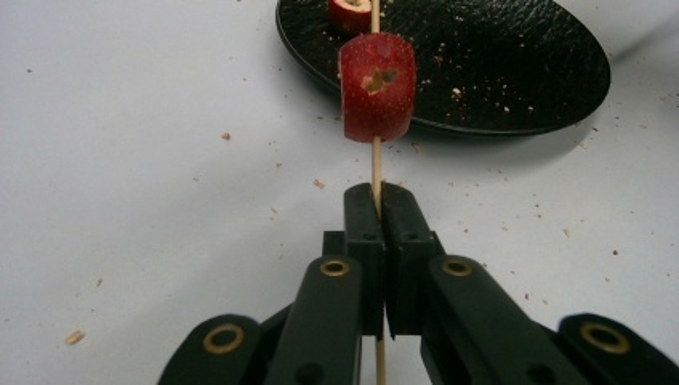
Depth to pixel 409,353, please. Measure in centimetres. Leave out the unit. 12
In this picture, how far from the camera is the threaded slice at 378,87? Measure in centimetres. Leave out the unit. 8
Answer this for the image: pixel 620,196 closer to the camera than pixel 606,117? Yes.
